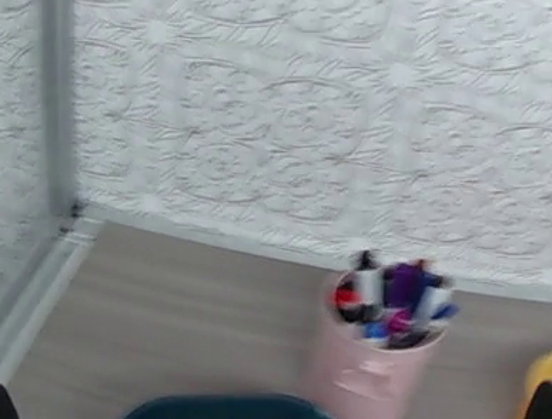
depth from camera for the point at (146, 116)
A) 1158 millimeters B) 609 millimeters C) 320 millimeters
B
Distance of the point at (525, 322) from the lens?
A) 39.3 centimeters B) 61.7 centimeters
B
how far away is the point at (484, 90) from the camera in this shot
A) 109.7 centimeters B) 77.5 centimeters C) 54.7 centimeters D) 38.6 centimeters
C
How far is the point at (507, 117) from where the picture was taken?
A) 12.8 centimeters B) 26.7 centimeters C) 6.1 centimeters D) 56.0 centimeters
D
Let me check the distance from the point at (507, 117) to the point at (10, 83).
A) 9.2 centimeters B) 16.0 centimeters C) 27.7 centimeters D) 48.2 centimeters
D
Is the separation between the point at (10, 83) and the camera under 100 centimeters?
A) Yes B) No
A
